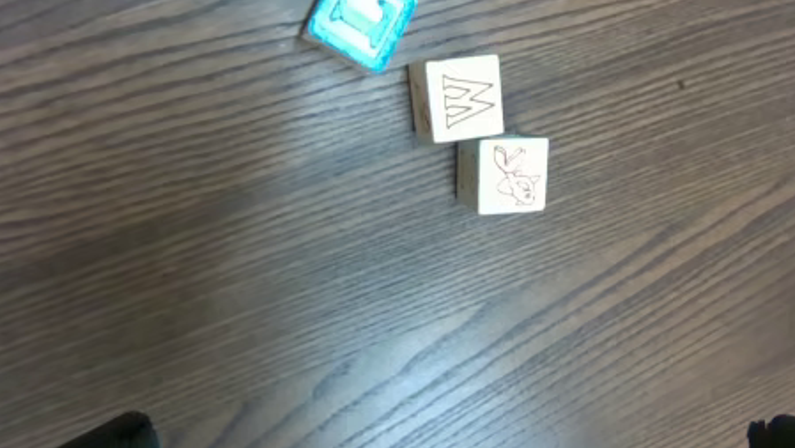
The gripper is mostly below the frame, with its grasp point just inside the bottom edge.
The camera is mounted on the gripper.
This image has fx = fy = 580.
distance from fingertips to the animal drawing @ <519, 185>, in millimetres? 153mm
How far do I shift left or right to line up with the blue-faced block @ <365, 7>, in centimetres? left: 2.8cm
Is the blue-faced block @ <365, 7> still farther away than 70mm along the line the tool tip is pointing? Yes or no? yes
